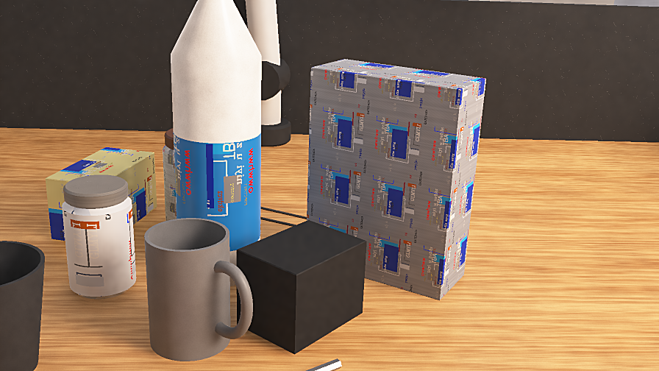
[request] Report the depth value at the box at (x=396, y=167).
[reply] 704 mm
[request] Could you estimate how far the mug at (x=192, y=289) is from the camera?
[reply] 582 mm
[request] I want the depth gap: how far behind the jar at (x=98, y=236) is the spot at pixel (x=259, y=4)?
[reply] 476 mm
